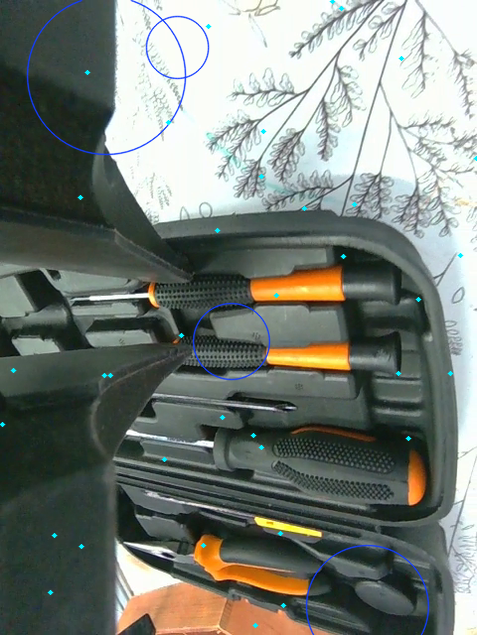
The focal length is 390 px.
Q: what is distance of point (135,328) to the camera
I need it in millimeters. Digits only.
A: 171
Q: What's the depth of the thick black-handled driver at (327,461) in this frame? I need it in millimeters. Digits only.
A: 163
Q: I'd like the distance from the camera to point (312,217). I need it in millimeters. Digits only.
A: 126
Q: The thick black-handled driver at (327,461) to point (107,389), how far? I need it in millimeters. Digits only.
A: 122
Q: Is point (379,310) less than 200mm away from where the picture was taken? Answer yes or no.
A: Yes.
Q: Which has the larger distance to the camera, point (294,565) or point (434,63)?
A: point (294,565)
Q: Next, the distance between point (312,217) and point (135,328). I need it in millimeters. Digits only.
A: 91
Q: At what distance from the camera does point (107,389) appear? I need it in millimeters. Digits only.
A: 70
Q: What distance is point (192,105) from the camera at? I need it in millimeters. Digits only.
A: 132
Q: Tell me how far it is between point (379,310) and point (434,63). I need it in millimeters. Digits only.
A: 73
